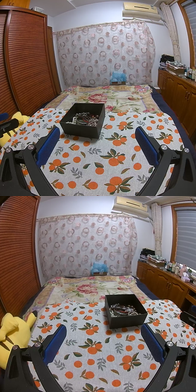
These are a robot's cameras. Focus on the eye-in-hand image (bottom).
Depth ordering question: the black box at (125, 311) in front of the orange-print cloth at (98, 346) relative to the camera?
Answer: No
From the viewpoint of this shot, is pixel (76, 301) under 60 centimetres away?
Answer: No
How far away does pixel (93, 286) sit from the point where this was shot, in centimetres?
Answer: From the lens, pixel (93, 286) is about 125 centimetres away.
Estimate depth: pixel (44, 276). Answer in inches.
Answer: The depth of pixel (44, 276) is 79 inches.
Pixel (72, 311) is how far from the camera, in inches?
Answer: The z-distance from the camera to pixel (72, 311) is 15 inches.
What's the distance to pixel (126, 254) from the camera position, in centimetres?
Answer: Pixel (126, 254) appears at a camera distance of 200 centimetres.
